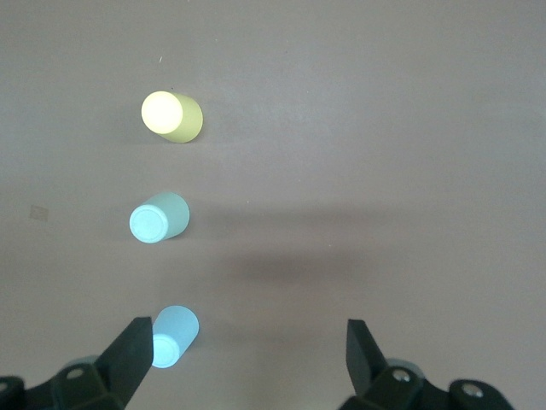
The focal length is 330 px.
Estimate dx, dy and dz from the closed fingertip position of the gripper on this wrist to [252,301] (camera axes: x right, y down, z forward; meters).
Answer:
(-0.028, 0.104, 0.407)

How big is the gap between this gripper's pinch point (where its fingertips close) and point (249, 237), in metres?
0.39

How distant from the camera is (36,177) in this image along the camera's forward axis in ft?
1.78

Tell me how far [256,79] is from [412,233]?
14.04 inches

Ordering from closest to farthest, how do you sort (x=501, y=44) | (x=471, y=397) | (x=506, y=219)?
1. (x=471, y=397)
2. (x=501, y=44)
3. (x=506, y=219)

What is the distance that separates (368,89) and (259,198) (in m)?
0.24

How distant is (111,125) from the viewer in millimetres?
529

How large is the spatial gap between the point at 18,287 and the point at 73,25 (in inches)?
17.67

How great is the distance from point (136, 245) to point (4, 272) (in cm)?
24.0

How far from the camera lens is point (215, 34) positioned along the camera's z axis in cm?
50.6

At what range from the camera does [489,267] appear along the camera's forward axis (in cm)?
55.7

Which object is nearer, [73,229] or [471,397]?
[471,397]

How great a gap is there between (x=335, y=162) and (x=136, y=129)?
1.066 ft

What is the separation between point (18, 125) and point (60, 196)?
0.425 feet

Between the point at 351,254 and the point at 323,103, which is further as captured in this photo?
the point at 351,254

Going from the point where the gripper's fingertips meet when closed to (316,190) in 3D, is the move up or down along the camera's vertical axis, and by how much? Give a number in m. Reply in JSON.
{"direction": "up", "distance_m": 0.086}

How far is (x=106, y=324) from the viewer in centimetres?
58.0

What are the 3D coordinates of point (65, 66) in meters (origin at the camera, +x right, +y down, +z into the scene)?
(-0.331, -0.221, 0.515)

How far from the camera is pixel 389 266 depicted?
0.56 meters

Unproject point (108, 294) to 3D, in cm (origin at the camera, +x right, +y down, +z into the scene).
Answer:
(-29.0, 15.3, 57.2)

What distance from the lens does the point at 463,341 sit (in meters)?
0.58

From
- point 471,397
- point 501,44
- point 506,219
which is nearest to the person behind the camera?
point 471,397

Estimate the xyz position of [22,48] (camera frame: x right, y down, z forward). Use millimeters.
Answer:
(-394, -247, 512)

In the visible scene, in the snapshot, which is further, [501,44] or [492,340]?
[492,340]

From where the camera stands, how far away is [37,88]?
52.1 cm

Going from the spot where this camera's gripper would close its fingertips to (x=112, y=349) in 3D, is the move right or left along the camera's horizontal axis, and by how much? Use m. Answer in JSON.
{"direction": "left", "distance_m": 0.050}

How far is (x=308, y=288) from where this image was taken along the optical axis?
566mm
